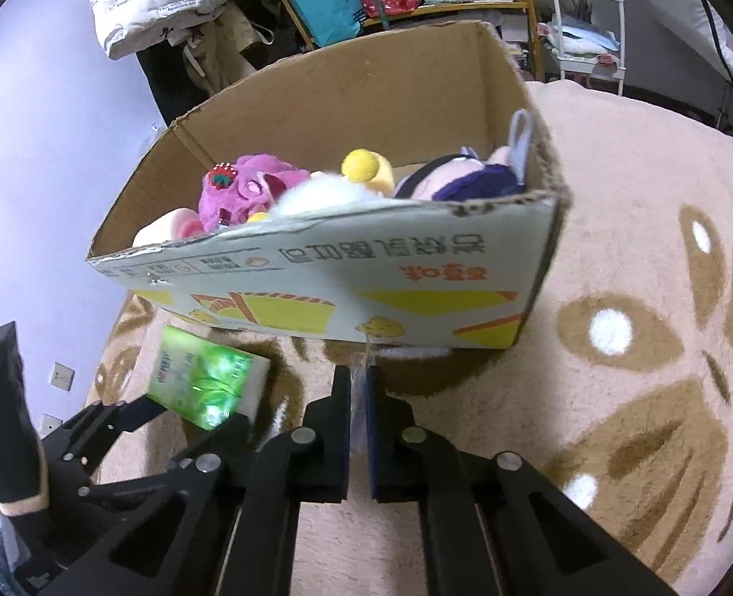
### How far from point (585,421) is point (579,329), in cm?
A string stretched from point (579,329) to point (585,421) would measure 4.9 cm.

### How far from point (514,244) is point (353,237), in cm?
A string stretched from point (353,237) to point (514,244) would measure 4.0 cm.

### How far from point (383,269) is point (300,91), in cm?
A string stretched from point (300,91) to point (383,269) would measure 15.9 cm.

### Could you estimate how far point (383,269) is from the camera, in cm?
Relative to the camera, point (383,269) sits at a depth of 8.9 cm.

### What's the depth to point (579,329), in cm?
Point (579,329) is at a depth of 13.6 cm.

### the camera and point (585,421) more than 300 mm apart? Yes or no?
No.

